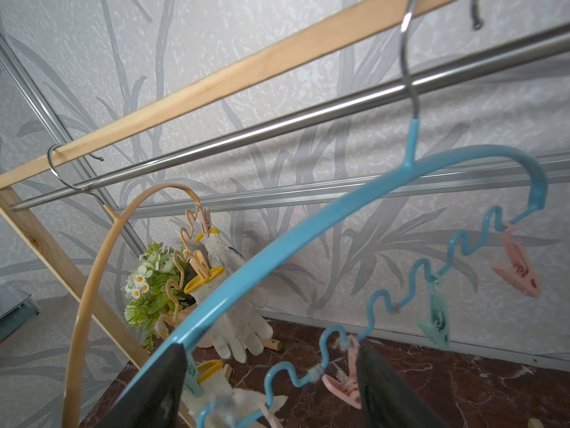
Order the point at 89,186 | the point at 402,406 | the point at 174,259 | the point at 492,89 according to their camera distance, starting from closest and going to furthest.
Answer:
the point at 402,406
the point at 89,186
the point at 492,89
the point at 174,259

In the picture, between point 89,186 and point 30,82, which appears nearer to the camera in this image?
point 89,186

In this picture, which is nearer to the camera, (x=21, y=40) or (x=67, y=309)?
(x=21, y=40)

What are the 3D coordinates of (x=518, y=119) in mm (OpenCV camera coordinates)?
(302, -114, 337)

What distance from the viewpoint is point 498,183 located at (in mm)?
349

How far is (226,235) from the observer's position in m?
0.67

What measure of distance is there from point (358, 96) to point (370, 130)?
0.31 meters

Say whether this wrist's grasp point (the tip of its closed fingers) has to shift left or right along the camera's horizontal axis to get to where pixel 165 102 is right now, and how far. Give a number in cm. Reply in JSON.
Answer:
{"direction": "left", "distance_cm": 7.1}

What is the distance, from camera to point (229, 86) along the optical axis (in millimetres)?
132

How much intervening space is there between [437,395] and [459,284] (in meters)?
0.20

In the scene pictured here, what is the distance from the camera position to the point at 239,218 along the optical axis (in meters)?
0.62

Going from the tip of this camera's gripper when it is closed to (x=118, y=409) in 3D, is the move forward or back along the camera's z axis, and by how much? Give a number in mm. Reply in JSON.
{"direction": "back", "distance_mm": 35}

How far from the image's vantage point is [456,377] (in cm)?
50.0

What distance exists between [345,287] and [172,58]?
0.60 meters

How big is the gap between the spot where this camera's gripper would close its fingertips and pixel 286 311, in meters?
0.70

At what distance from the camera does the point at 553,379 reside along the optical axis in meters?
0.47

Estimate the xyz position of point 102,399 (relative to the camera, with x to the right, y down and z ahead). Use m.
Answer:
(-0.540, 0.510, 0.667)

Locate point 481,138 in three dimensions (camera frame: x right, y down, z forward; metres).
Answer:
(0.275, -0.099, 0.362)

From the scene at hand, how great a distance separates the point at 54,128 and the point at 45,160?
0.62 meters

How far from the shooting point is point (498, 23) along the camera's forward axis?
298 mm

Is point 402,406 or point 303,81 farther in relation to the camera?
point 303,81

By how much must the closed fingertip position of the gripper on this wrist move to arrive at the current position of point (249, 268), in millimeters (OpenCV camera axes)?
(-8, -30, 3)

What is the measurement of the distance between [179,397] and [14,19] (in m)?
0.87

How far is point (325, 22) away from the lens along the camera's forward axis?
109 millimetres

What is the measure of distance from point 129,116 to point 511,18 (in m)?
0.41

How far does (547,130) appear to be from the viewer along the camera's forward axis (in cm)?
33.4

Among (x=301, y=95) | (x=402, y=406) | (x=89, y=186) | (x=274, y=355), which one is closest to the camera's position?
(x=402, y=406)
